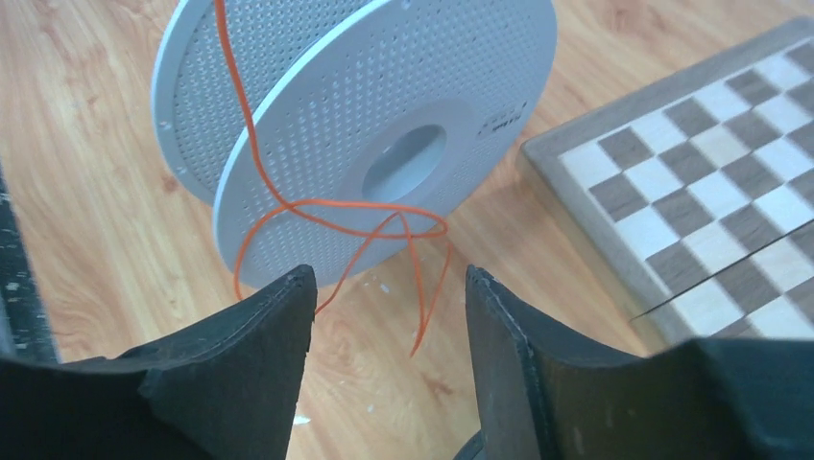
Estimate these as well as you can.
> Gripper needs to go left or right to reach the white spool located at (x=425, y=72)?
right
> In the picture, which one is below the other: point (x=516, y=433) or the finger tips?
point (x=516, y=433)
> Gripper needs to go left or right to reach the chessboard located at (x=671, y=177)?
right
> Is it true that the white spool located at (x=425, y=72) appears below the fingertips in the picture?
no
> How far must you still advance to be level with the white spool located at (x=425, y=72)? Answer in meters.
0.067 meters
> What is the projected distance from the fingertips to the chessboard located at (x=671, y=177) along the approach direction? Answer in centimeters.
13.2 centimeters
